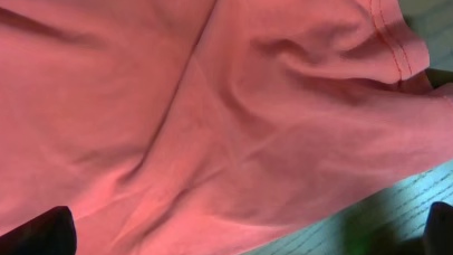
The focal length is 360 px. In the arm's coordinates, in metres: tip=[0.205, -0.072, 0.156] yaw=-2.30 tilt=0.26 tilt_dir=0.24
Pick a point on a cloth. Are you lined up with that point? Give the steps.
Cloth: pixel (162, 56)
Going straight down, the gripper lands at: (300, 85)
Gap right in the image ≈ -0.103 m
Gap up in the image ≈ 0.016 m
Image right, in the arm's axes = (cos(yaw), sin(yaw)) = (cos(-2.30), sin(-2.30)) = (-0.666, -0.746)
Image up, in the arm's axes = (-sin(yaw), cos(yaw)) = (0.746, -0.666)
Move = gap right × image right + gap up × image up = -0.103 × (-0.666, -0.746) + 0.016 × (0.746, -0.666) = (0.081, 0.066) m
Goal = tip + move = (0.205, -0.072) + (0.081, 0.066) = (0.286, -0.006) m
Length of the move = √(0.081² + 0.066²) = 0.104 m
Lined up (within 0.02 m)? 0.104 ≥ 0.02, so no
